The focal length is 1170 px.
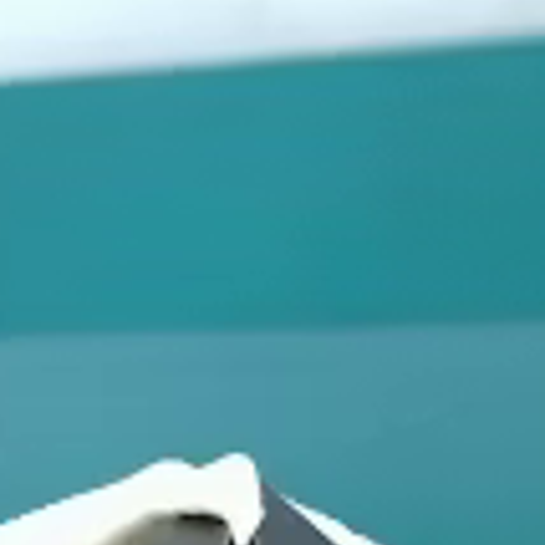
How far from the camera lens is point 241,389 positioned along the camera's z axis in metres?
0.837

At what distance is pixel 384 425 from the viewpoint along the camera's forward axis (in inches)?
31.52

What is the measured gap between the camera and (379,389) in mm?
822

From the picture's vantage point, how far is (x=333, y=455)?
787 millimetres
